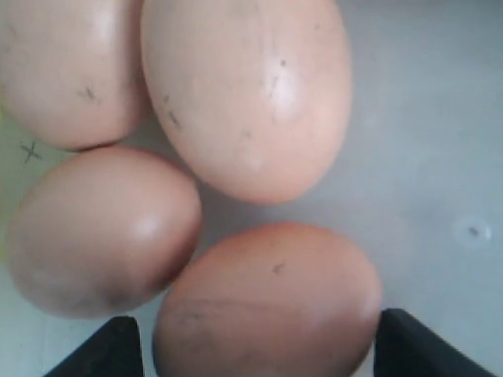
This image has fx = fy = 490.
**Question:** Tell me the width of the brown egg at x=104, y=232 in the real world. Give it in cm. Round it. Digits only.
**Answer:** 5

